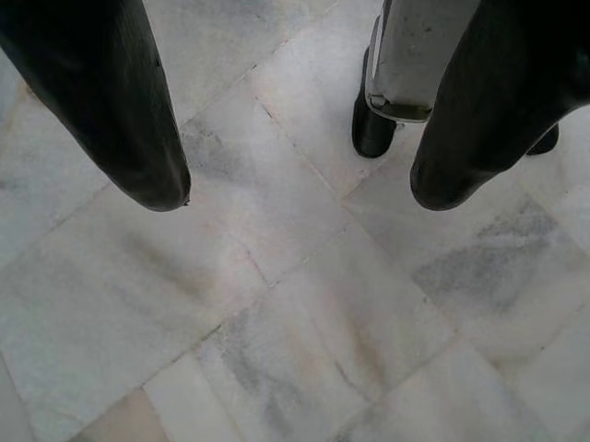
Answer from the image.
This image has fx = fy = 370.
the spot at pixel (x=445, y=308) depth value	25 inches
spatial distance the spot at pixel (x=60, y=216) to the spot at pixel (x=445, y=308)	27 inches
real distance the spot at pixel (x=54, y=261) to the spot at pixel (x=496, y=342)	31 inches
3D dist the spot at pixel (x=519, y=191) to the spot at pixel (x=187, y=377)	26 inches
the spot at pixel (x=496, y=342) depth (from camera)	24 inches
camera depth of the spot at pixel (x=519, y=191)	24 inches
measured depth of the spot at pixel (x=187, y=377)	26 inches
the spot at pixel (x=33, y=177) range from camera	26 inches
